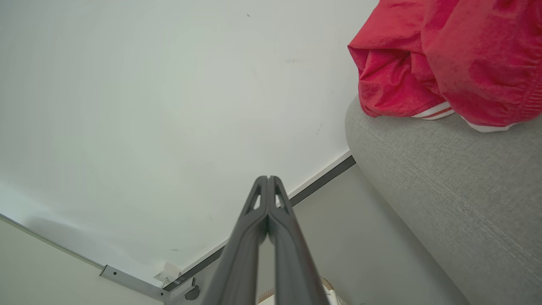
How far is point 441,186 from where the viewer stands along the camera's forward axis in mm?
214

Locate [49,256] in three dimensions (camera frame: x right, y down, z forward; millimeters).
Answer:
(-789, 316, 703)

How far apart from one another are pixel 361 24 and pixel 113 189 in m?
0.979

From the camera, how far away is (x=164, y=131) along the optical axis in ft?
2.184

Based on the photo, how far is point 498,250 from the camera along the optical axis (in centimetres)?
15.8

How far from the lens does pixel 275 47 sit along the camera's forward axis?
0.563 meters

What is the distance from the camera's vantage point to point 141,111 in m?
0.626

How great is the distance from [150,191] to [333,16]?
81.8 cm

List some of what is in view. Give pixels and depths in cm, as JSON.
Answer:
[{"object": "seat", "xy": [444, 178], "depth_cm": 21.2}, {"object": "clothing", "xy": [444, 55], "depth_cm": 16.9}]

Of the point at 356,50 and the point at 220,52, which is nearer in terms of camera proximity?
the point at 356,50

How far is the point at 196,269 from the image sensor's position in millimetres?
1012

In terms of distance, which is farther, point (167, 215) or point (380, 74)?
point (167, 215)

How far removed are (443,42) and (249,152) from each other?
1.966 ft

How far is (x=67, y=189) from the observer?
29.71 inches

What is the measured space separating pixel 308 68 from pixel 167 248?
3.097 feet

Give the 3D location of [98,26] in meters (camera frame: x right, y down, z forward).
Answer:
(-0.436, -0.361, 0.505)

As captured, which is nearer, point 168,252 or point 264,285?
point 264,285

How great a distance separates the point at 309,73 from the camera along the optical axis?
60.2 cm
